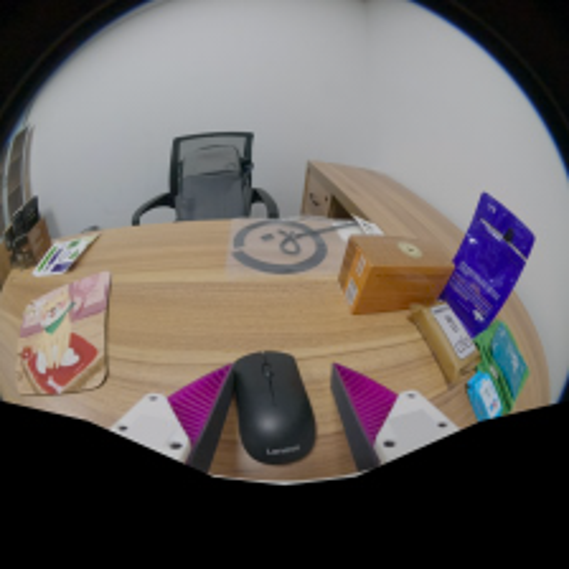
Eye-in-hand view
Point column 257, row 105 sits 1.04m from the camera.
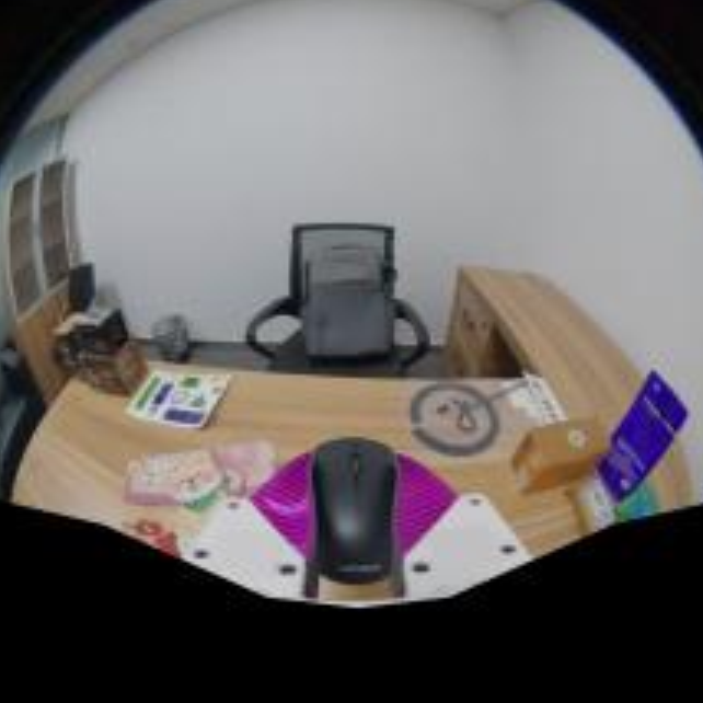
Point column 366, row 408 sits 0.47m from the camera.
